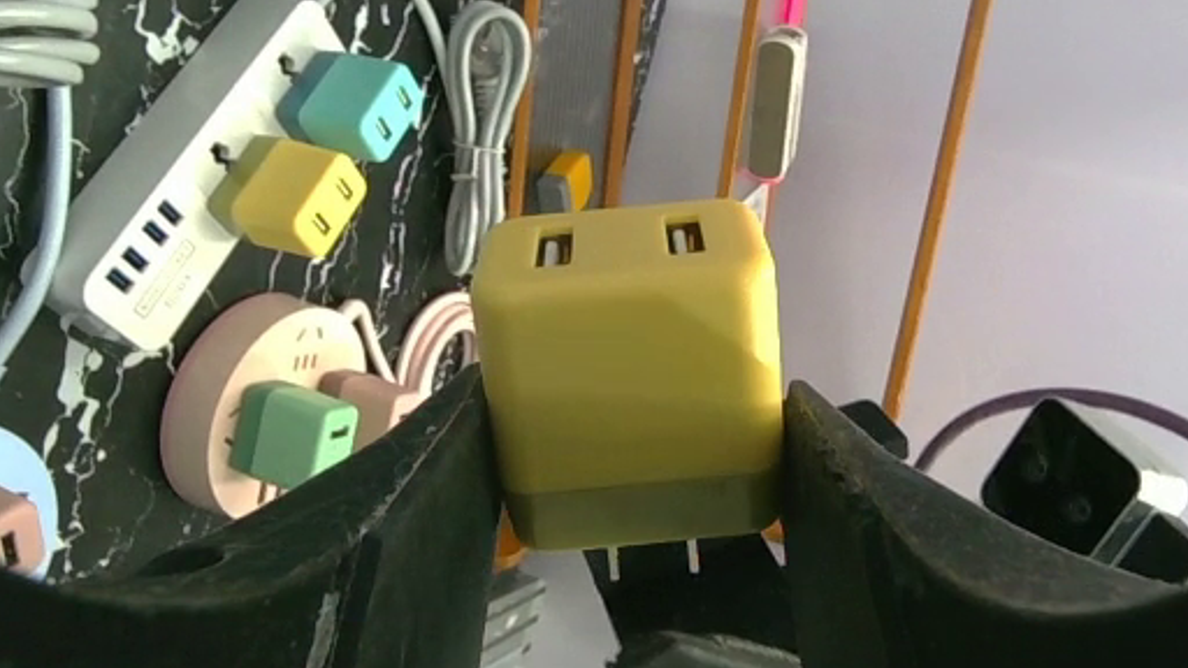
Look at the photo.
(1) How far into the scene is the yellow cube plug at pixel 629,344, counting from the camera?
Solution: about 5 inches
(2) Is the yellow cube plug at pixel 629,344 more than 2 inches wide, edge to edge? Answer yes or no.
Solution: no
